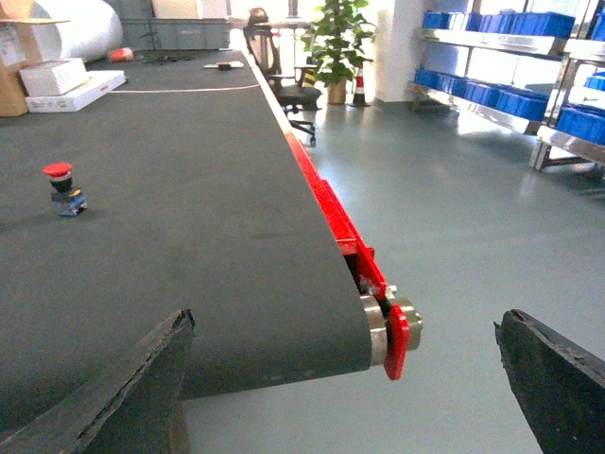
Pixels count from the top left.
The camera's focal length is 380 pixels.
Q1. In this picture, how far from the camera is point (34, 272) (inches)?
A1. 18.7 in

Q2. In this picture, how far from the camera is point (254, 80) (inches)?
A2. 66.8 in

Q3. In this picture, how far from the camera is point (105, 323) (inches)?
A3. 15.9 in

